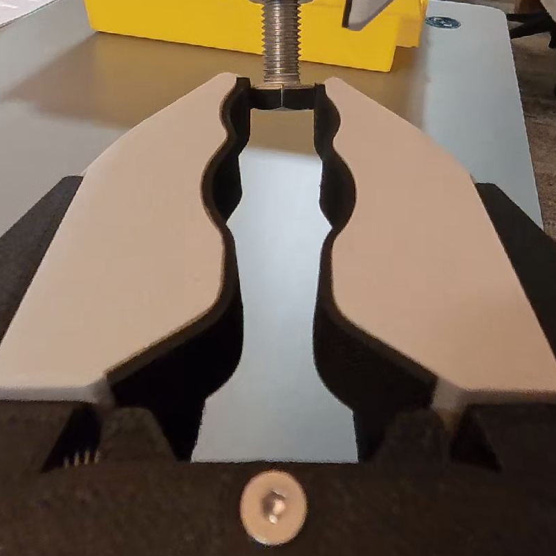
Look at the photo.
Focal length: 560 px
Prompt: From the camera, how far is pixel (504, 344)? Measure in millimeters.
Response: Roughly 73 millimeters

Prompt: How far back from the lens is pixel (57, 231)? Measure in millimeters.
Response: Roughly 87 millimeters

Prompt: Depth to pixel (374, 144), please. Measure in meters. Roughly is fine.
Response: Roughly 0.10 meters

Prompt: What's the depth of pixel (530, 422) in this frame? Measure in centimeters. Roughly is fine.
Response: Roughly 7 centimeters

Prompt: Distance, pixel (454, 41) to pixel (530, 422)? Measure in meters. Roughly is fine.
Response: Roughly 0.49 meters

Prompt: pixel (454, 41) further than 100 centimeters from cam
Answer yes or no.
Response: No

